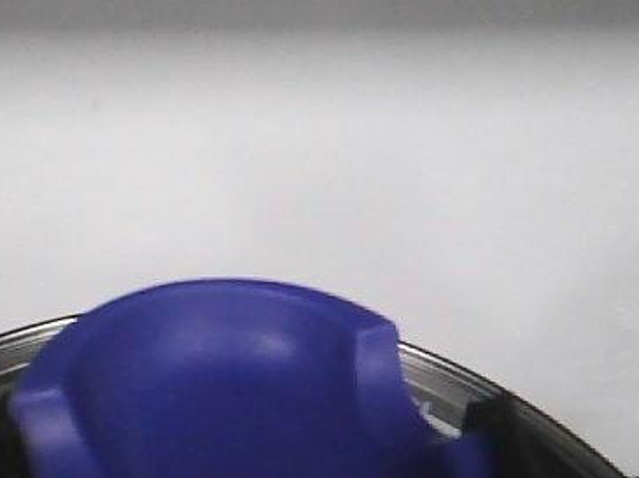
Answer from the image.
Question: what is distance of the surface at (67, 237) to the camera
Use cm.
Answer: 35.9 cm

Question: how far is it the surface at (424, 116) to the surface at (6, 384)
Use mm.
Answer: 239 mm

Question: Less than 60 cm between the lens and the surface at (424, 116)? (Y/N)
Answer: Y

